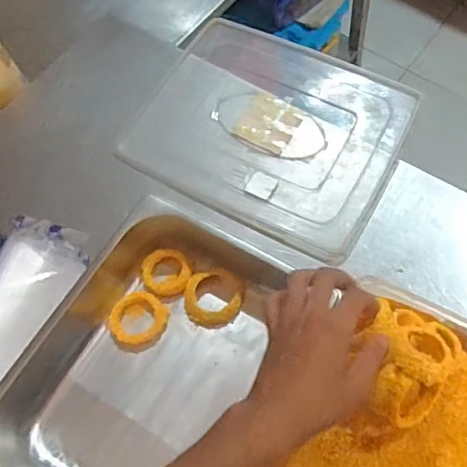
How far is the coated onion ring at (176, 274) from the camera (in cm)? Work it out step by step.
Edges: (139, 273), (192, 273)
Actual size ≈ 6.4 cm
Size in the image = 192 - 139 = 53 px
Focal length ≈ 540 px
Distance from the camera = focal length · actual size / size in the image = 540 · 6.4 / 53 = 65.2 cm
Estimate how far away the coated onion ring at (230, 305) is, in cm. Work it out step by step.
Edges: (183, 299), (243, 299)
Actual size ≈ 7.2 cm
Size in the image = 243 - 183 = 60 px
Distance from the camera = focal length · actual size / size in the image = 540 · 7.2 / 60 = 64.8 cm
